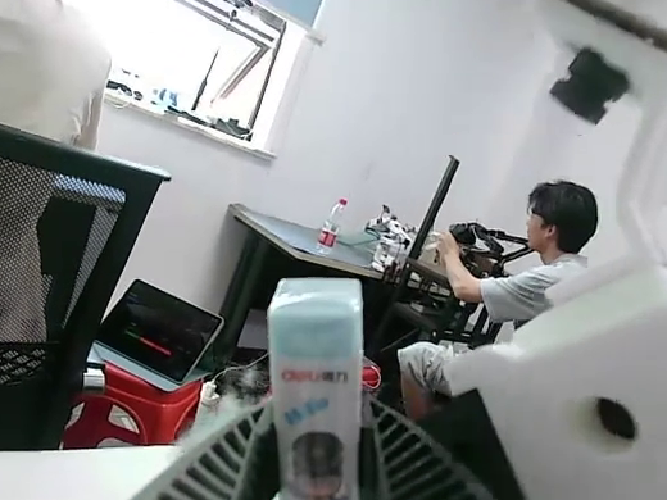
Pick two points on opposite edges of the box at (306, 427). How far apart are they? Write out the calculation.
True span ≈ 1.7 cm
Edges: (276, 427), (359, 427)
Span in pixels = 359 − 276 = 83 px
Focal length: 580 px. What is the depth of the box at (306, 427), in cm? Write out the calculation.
Depth = focal length × true span / span in pixels = 580 × 1.7 / 83 = 11.9 cm
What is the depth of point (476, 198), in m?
2.749
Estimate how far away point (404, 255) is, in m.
2.172
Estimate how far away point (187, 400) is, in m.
1.243
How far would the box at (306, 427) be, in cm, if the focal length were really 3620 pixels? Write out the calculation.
Depth = focal length × true span / span in pixels = 3620 × 1.7 / 83 = 74.1 cm
